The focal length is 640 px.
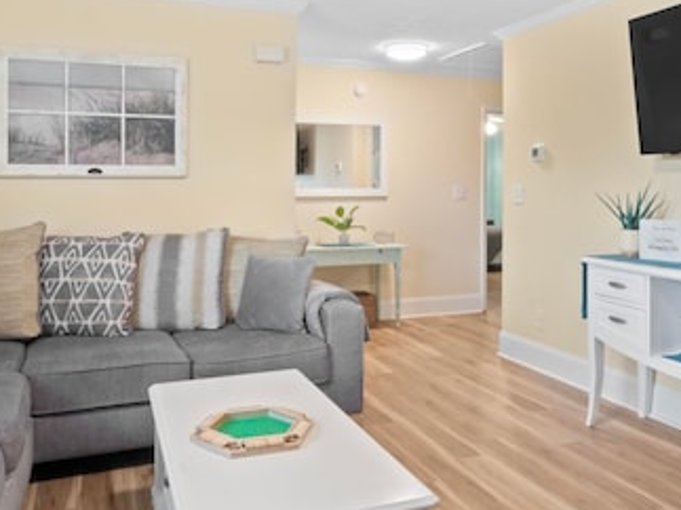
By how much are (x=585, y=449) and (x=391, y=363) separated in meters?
1.67

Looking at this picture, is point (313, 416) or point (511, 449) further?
point (511, 449)

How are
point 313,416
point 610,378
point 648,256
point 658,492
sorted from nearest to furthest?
point 313,416, point 658,492, point 648,256, point 610,378

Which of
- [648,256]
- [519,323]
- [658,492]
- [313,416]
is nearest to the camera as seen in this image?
[313,416]

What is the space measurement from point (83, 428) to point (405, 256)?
12.2ft

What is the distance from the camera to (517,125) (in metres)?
4.37

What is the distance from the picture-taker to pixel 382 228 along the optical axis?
584 centimetres

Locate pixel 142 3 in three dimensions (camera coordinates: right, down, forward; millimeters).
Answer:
(-1128, -1442, 3619)

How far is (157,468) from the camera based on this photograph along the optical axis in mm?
2288

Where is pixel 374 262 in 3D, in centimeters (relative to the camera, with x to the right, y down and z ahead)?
(29, 5, 537)

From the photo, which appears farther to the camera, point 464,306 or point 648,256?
point 464,306

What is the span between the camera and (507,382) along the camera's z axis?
3985 mm

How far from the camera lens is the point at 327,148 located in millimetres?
5699

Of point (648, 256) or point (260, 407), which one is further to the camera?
point (648, 256)

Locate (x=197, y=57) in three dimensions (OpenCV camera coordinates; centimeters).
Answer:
(-84, -117, 375)

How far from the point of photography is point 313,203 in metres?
5.70

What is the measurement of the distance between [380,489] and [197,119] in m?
2.81

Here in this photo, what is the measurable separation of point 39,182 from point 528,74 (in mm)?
3115

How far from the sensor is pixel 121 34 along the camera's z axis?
359cm

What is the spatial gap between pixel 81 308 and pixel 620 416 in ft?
9.14

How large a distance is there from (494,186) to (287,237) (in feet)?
17.2

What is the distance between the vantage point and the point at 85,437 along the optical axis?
268 centimetres

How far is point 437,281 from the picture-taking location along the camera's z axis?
604 centimetres
